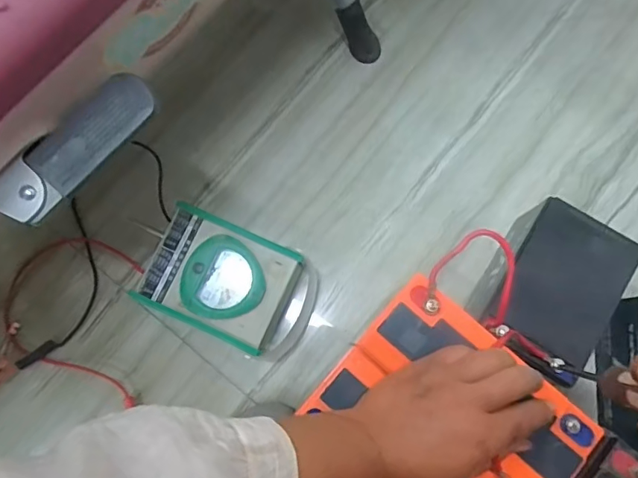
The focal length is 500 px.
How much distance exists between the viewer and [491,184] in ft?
1.972

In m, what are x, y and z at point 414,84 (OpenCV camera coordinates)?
(0.120, -0.194, 0.630)

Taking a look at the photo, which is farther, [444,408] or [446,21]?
[446,21]

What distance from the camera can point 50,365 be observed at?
57.0 cm

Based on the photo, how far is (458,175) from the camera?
60.5cm

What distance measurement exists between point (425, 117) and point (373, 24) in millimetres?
143

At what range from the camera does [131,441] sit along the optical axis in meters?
0.247

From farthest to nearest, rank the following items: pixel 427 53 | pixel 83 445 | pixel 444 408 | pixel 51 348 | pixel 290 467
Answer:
pixel 427 53 > pixel 51 348 > pixel 444 408 > pixel 290 467 > pixel 83 445

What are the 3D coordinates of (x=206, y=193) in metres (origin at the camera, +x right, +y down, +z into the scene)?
(-0.135, -0.054, 0.604)

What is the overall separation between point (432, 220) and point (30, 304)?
19.27 inches

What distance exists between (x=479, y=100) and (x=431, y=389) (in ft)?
1.348

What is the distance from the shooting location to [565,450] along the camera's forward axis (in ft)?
1.228

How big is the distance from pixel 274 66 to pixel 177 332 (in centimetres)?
35.2

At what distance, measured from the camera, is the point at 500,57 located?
2.062ft

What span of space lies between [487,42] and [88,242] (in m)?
0.553

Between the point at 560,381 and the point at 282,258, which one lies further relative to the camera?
the point at 282,258

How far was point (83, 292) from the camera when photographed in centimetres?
61.0

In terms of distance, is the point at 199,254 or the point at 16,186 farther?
the point at 199,254

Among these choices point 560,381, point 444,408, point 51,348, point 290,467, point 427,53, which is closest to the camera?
point 290,467

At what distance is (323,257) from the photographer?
58.2 cm

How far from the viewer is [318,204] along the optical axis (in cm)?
59.9

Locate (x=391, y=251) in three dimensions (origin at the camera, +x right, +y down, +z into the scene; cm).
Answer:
(8.5, 1.4, 58.5)

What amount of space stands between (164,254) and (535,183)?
0.435 m
